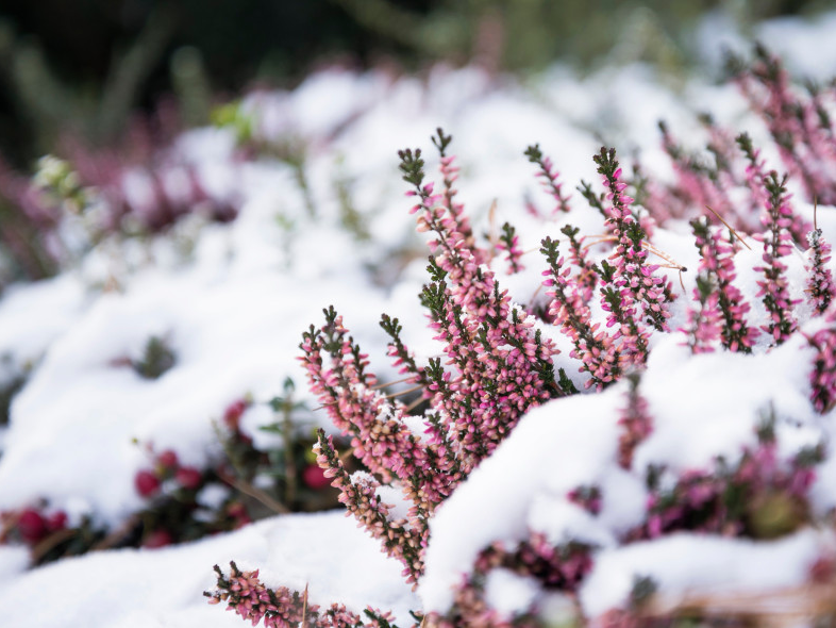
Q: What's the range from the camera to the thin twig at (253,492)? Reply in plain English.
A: The camera is 34.7 centimetres from the thin twig at (253,492).
